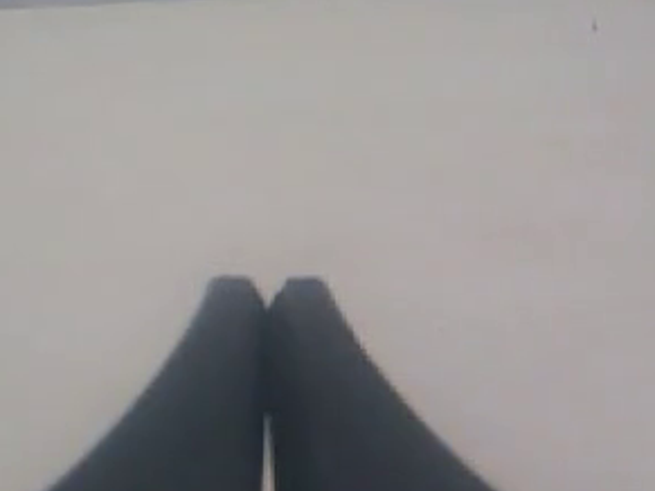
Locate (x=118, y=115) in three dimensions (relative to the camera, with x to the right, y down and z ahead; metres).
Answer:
(-0.111, -0.068, 0.581)

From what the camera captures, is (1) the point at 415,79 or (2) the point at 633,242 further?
(1) the point at 415,79

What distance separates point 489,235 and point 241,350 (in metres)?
0.389

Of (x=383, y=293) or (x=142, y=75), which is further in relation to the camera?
(x=142, y=75)

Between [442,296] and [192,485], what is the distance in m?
0.374

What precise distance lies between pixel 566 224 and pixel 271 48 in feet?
0.755

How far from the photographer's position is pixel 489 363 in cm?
41.5

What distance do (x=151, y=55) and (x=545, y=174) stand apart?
0.250m

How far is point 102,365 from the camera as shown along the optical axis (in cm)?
42.1

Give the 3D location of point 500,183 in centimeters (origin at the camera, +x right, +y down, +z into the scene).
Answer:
(8.0, -2.9, 51.5)

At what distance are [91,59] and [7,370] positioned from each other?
0.266 meters

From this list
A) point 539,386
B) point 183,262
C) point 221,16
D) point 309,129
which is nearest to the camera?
point 539,386

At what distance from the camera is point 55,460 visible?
0.384m

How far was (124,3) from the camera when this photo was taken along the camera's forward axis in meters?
0.704

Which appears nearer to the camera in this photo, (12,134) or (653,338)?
(653,338)

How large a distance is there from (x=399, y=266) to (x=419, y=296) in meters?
0.021

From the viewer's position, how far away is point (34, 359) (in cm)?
42.6

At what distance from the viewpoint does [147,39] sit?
0.658 m

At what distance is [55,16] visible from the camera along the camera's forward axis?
2.263ft

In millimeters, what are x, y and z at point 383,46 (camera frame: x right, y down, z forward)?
(33, -116, 639)

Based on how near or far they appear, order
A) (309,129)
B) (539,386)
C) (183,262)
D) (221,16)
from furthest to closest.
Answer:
(221,16)
(309,129)
(183,262)
(539,386)

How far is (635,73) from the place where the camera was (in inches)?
23.64

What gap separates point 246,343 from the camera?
103mm
